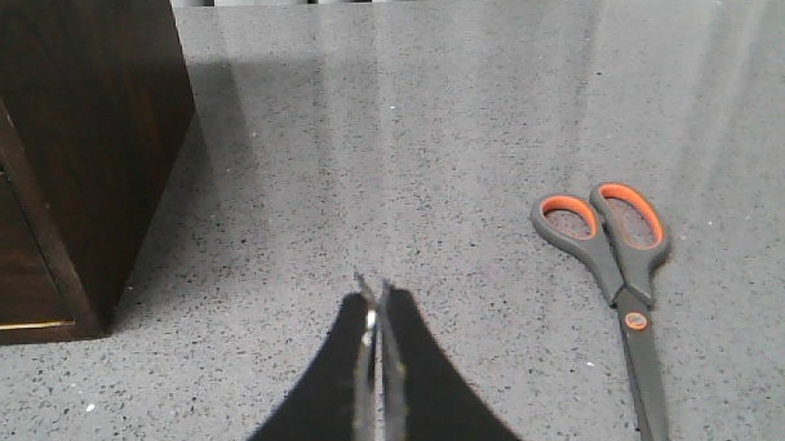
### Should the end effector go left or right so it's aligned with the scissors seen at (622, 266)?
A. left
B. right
B.

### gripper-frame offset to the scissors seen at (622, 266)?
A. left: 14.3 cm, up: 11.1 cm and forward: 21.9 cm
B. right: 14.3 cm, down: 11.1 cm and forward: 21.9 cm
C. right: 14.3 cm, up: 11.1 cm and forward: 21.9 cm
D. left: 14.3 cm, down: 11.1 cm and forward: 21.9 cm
B.

